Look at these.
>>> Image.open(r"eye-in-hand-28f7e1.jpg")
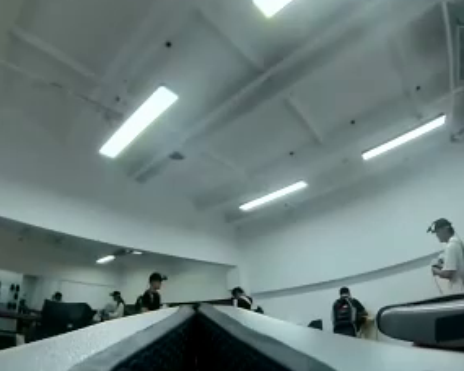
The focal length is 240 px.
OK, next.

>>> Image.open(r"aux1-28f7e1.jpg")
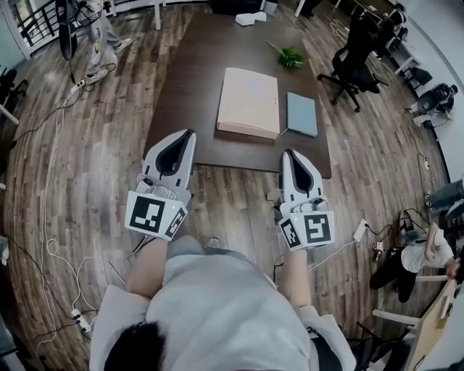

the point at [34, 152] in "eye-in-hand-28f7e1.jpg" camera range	2.84 m
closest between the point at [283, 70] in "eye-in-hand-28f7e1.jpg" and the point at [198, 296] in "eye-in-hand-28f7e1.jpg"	the point at [283, 70] in "eye-in-hand-28f7e1.jpg"
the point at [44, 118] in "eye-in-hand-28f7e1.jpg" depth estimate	2.91 m
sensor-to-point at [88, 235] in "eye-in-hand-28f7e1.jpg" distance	3.12 m
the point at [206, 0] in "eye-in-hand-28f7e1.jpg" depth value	2.04 m
